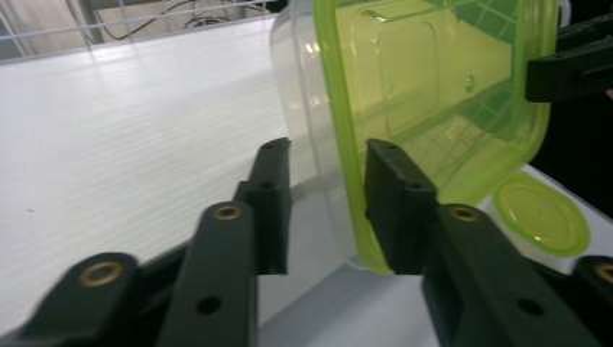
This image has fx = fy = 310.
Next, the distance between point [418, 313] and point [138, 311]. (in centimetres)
31.8 centimeters.
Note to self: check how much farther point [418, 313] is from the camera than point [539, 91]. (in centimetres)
13.3 centimeters.
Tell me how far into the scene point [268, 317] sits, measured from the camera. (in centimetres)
28.1 centimeters.
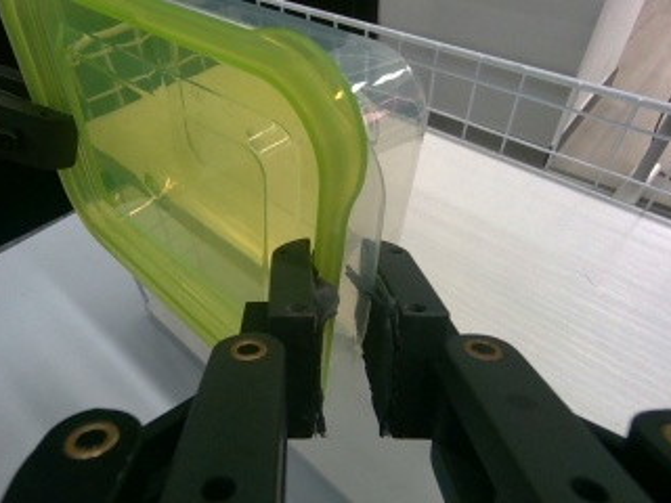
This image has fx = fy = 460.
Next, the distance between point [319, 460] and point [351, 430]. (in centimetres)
3.2 centimeters.
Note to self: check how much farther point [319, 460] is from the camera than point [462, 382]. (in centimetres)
26.5 centimeters.
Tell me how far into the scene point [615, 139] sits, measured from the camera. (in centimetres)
179.7 centimeters.
